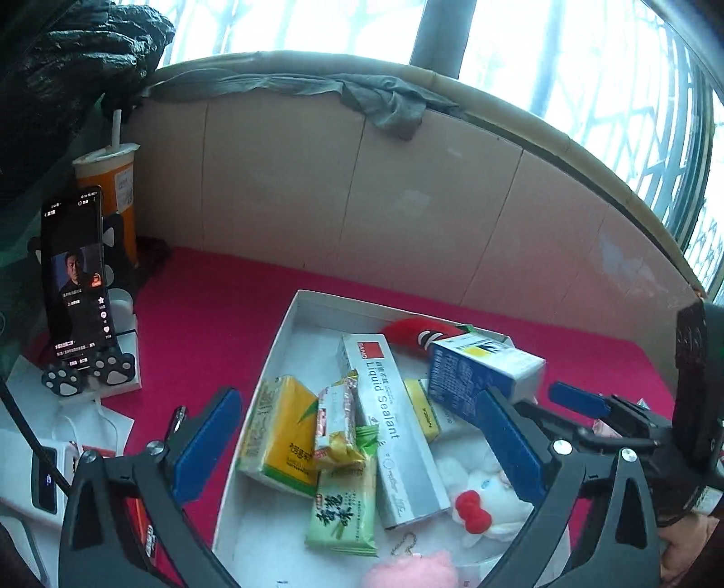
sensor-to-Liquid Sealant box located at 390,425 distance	19.2 cm
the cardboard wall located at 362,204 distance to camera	32.8 cm
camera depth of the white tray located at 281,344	24.3 cm
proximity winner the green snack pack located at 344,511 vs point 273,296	the green snack pack located at 344,511
